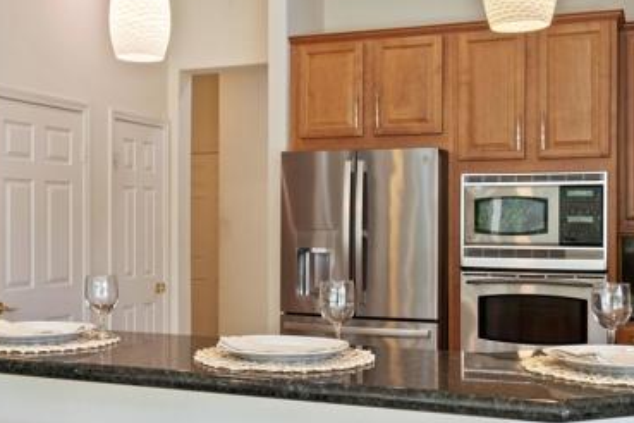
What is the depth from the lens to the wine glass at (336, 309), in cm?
212.0
